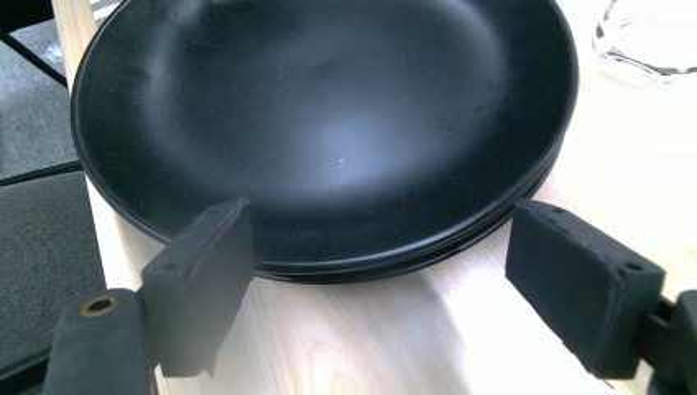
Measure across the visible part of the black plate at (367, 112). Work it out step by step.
True span ≈ 19.4 cm
Opposite edges: (76, 140), (561, 140)
Apparent span = 561 − 76 = 485 px
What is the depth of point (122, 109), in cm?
17.2
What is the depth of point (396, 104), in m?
0.18
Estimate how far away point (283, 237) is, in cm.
12.6
